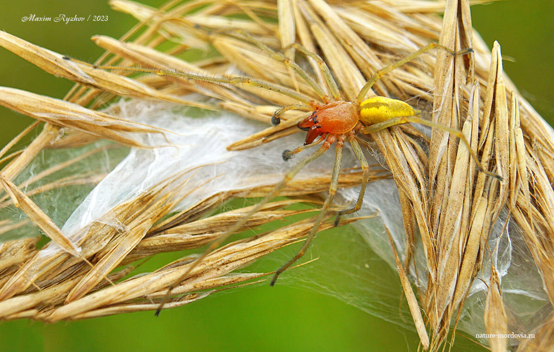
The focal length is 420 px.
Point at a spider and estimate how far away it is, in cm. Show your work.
Pixel: (323, 133)
Edge pixels: (157, 310), (469, 50)
Span in the image = √((469 − 157)² + (310 − 50)²) = 406 px
Actual span ≈ 3.7 cm
Distance from the camera = focal length × actual span ÷ span in the image = 420 × 3.7 ÷ 406 = 3.8 cm
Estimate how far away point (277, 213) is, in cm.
3.5
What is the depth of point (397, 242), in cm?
3.7
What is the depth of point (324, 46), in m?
0.038
